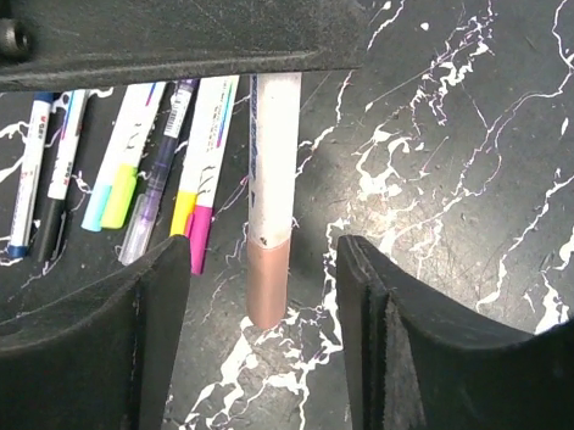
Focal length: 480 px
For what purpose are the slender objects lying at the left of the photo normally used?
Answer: Writing, drawing or highlighting
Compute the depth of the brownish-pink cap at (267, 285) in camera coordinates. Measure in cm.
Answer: ~16.6 centimeters
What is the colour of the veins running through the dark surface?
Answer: The veins in the dark surface are white.
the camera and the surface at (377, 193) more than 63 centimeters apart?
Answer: no
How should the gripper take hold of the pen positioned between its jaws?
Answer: Gently, by its barrel's sides
